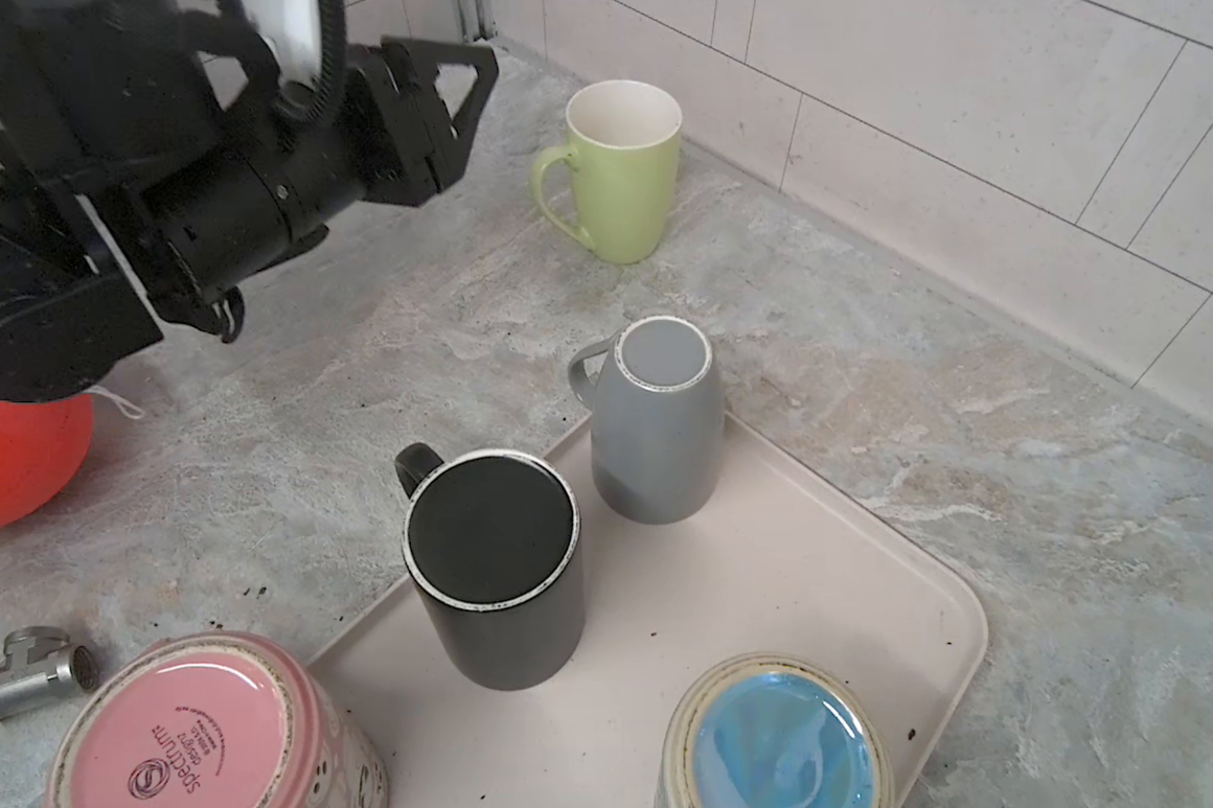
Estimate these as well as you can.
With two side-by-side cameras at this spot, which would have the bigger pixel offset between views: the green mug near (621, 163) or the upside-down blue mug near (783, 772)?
The upside-down blue mug.
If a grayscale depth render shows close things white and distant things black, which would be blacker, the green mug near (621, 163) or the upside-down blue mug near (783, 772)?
The green mug.
